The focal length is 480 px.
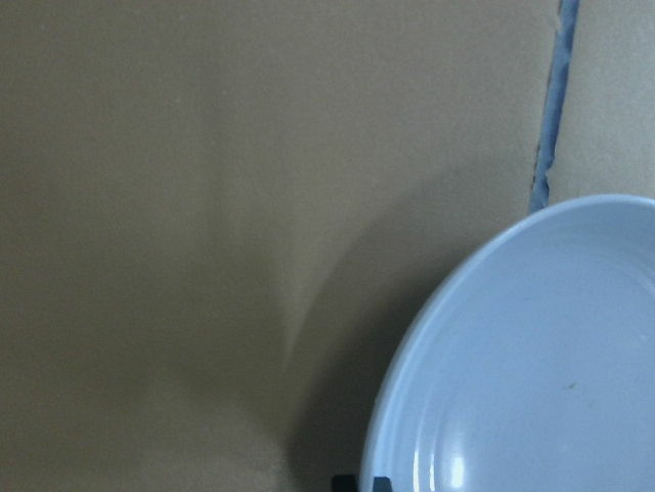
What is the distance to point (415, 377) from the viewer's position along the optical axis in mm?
167

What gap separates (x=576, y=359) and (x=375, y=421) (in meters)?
0.09

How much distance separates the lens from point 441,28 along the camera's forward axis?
16.7 cm

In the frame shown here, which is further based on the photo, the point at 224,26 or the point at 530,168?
the point at 530,168

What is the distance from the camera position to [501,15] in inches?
6.93

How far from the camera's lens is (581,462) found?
0.635ft

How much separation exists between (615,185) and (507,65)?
0.08 m

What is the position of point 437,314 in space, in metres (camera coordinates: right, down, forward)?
(0.038, 0.023, 0.167)

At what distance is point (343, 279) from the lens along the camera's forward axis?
162mm

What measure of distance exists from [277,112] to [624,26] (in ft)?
0.53

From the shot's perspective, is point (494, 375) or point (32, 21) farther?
point (494, 375)

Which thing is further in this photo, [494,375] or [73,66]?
[494,375]

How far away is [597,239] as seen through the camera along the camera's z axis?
0.19m

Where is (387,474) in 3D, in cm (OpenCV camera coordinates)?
(2.0, 7.7, 16.2)

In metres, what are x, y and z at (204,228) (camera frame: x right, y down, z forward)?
(-0.037, -0.006, 0.143)

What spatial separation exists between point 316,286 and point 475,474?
94 millimetres

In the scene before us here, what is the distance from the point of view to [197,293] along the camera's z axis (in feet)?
0.47

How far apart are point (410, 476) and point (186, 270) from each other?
105 mm

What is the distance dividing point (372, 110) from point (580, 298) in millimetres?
113

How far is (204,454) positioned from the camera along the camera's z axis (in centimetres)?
15.1

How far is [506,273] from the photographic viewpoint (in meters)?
0.18

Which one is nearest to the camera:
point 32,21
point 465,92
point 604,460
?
point 32,21

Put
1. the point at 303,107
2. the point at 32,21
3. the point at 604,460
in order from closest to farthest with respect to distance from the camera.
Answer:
1. the point at 32,21
2. the point at 303,107
3. the point at 604,460
